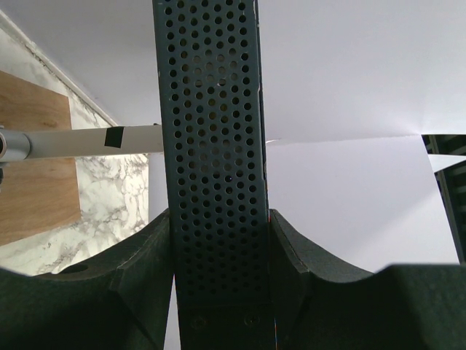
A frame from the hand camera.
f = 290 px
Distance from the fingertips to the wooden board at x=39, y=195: 38.7 cm.
